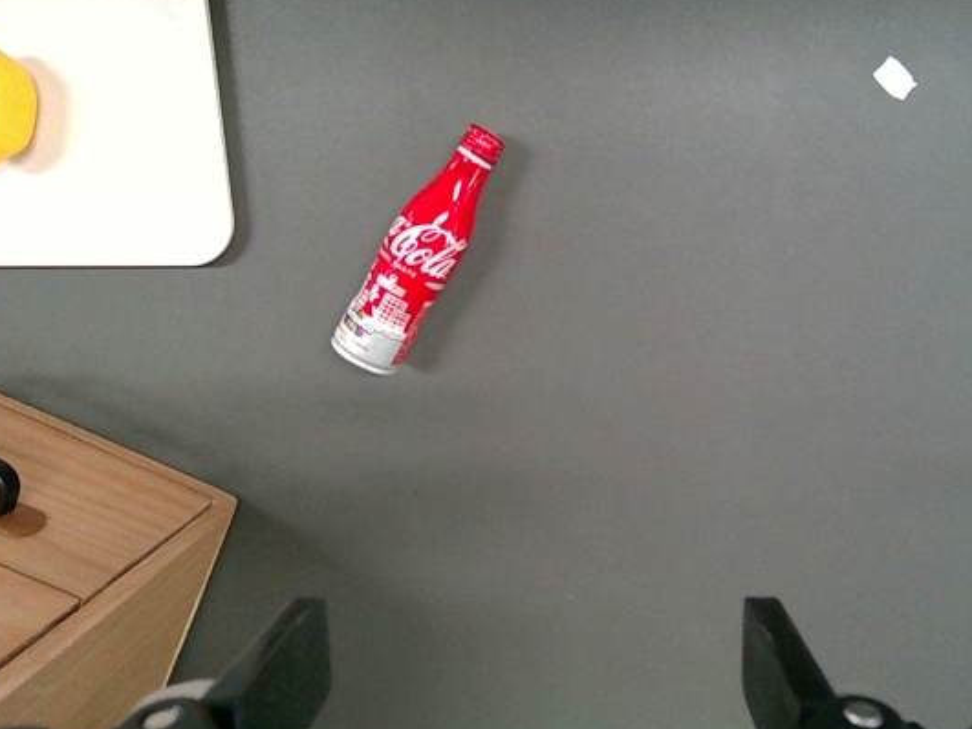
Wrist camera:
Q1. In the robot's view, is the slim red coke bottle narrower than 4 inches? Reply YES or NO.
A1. YES

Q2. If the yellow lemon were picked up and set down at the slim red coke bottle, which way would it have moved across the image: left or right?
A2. right

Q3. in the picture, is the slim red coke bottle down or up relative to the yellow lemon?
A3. down

